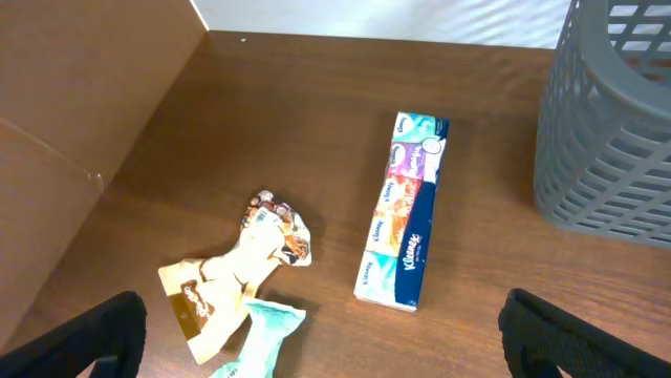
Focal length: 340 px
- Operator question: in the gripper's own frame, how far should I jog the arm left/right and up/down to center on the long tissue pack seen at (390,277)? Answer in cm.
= 6.3 right, then 19.3 down
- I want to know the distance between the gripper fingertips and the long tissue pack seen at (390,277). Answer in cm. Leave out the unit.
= 31.5
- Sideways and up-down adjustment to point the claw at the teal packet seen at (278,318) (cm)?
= 7.3 left, then 26.3 down
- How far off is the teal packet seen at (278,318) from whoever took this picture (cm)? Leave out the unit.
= 42.9
